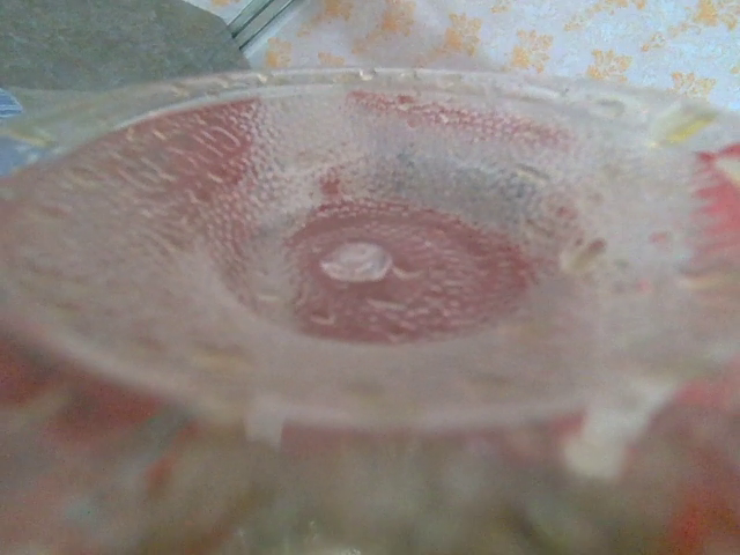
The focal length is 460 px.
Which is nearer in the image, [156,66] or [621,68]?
[156,66]

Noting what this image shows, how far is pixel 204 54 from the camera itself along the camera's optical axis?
0.587 m

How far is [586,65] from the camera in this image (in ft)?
1.804

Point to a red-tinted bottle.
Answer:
[370,266]

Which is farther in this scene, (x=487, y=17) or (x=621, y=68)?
(x=487, y=17)

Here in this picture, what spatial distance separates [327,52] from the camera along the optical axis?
0.677 metres

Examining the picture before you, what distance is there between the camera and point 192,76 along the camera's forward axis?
54.7cm

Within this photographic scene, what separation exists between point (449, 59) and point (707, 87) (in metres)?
0.300

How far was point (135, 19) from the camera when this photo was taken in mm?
501

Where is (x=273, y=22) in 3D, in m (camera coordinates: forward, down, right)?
(0.689, -0.391, -0.139)

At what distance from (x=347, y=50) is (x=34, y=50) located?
1.345ft

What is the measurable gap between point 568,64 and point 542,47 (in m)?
0.038

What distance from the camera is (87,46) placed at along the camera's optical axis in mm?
424

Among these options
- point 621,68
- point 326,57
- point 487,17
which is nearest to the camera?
point 621,68

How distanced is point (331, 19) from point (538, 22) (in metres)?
0.290

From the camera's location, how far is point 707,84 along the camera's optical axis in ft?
1.639

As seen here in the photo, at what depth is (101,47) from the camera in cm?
43.8

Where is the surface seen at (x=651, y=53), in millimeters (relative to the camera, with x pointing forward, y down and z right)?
(519, -259, 331)
